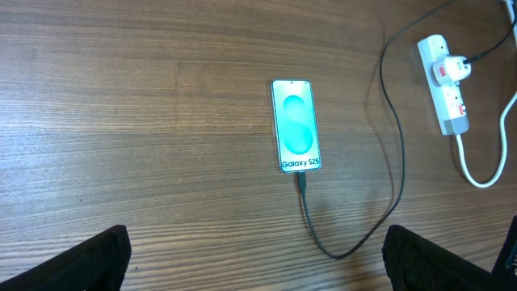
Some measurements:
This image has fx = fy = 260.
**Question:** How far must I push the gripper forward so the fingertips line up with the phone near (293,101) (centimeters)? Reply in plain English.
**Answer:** The fingertips would draw even with the phone after a forward move of 33.5cm.

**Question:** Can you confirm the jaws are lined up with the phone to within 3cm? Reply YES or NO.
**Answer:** NO

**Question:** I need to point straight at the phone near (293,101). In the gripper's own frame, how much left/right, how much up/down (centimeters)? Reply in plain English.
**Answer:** To center the phone near (293,101) on the tool axis, the gripper moves 5.5cm to the right and 4.7cm down.

